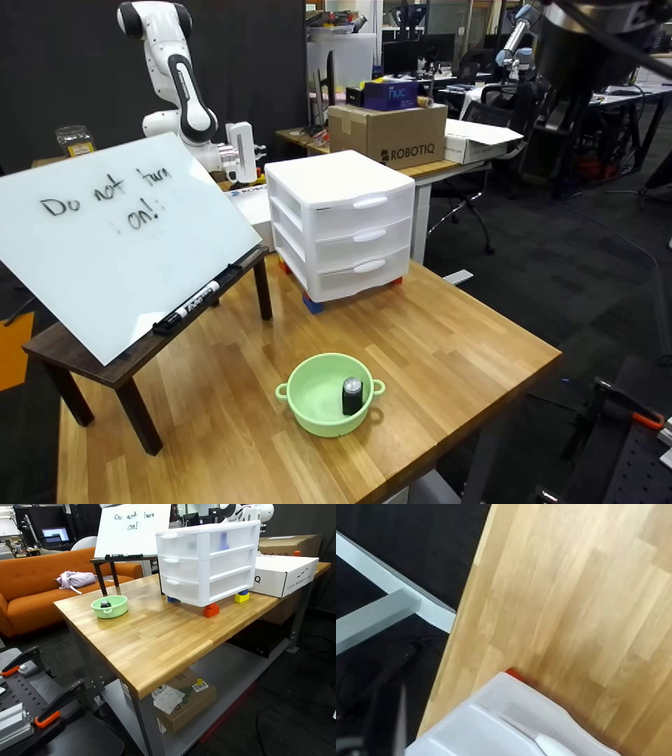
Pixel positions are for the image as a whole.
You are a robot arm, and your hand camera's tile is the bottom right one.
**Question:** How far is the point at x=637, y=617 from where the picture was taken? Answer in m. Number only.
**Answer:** 0.666

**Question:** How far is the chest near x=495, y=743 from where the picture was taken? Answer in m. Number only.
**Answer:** 0.626

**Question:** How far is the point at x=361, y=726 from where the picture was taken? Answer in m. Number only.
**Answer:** 2.359

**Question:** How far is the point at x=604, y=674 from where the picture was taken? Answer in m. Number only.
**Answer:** 0.721

